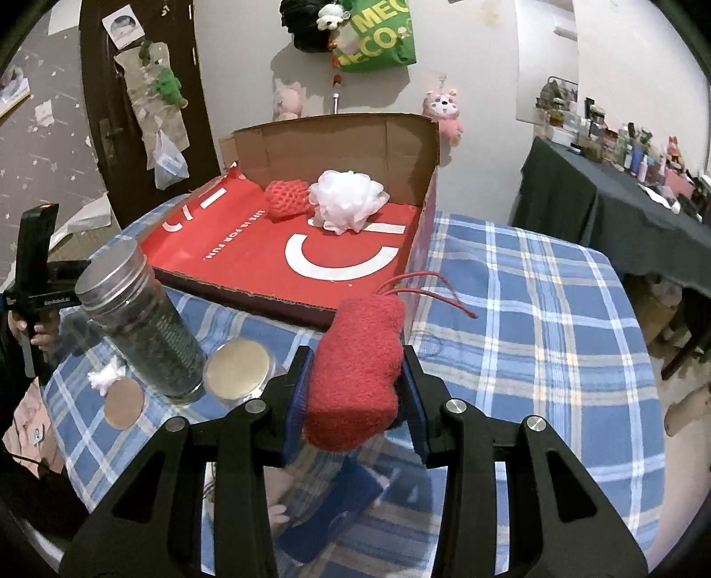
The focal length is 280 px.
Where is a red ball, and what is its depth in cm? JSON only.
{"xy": [285, 200], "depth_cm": 36.2}
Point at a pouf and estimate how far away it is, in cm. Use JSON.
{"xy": [347, 200], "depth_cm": 32.0}
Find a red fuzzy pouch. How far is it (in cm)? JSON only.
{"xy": [356, 374], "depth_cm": 9.6}
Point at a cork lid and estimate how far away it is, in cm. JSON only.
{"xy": [238, 369], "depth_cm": 11.9}
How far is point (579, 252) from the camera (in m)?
0.281
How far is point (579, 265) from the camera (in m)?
0.261
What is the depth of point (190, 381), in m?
0.175
